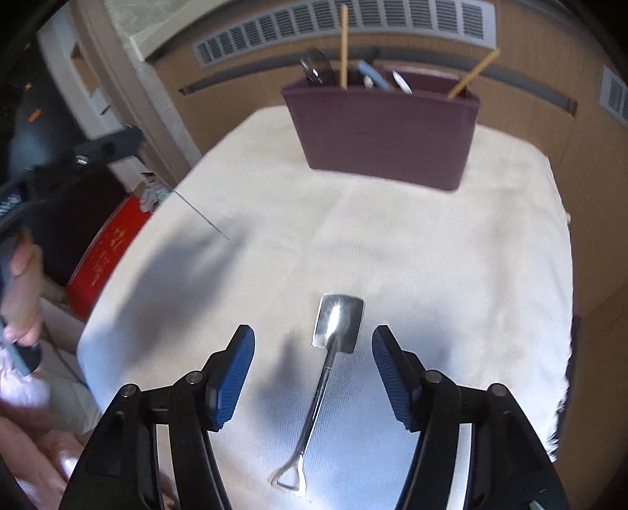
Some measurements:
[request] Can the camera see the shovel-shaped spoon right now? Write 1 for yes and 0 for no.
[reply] 1
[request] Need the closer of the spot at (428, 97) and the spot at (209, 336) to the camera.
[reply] spot at (428, 97)
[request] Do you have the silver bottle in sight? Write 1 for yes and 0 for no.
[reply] 0
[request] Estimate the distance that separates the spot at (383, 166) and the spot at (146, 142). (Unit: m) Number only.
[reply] 0.699
